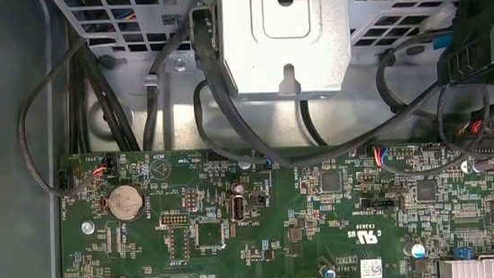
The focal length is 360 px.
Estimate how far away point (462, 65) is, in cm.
15.8
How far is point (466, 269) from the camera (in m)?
0.203
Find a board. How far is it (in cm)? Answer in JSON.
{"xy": [201, 250], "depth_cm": 21.3}
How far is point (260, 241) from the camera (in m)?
0.213
